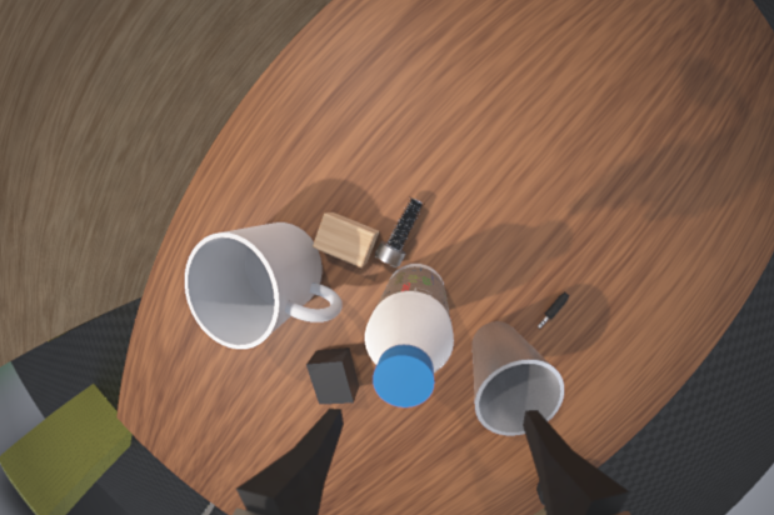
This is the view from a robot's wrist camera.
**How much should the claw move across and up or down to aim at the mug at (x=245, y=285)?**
Move 0.193 m to the left and 0.007 m up.

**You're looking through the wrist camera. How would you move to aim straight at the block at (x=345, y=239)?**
That's 0.076 m to the left and 0.051 m up.

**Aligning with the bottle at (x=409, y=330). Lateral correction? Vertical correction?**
It needs 0.013 m to the left and 0.010 m up.

